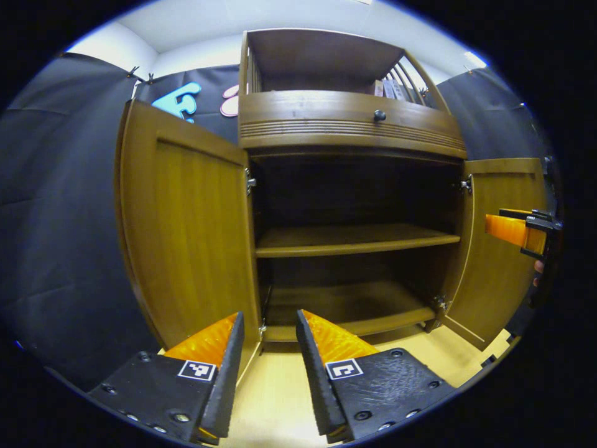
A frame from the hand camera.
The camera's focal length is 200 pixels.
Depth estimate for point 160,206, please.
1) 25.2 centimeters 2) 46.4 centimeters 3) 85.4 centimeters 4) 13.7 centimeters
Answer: 4
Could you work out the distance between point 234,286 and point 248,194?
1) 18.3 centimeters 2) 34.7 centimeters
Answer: 1
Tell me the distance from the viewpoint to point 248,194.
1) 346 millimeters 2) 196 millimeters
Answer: 1
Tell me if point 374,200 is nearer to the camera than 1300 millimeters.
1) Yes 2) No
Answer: 1
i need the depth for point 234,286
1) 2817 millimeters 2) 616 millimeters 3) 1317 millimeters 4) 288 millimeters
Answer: 4
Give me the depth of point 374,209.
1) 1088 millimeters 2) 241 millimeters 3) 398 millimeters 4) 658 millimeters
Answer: 4
